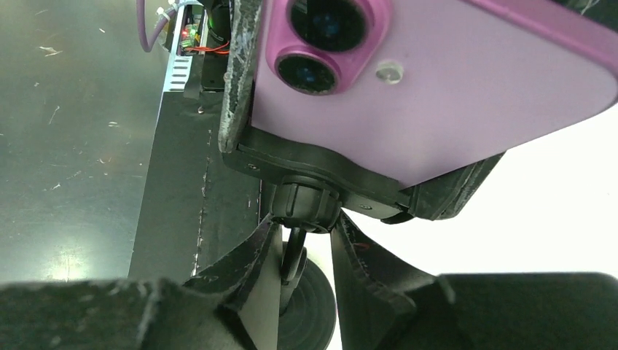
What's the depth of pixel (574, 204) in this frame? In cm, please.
38.0cm.
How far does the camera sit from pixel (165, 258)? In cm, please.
32.4cm.
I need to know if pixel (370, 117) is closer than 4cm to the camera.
No.
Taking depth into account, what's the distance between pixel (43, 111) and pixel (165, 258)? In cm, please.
23.6cm.
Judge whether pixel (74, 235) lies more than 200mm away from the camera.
Yes.
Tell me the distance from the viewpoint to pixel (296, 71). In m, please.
0.076m.
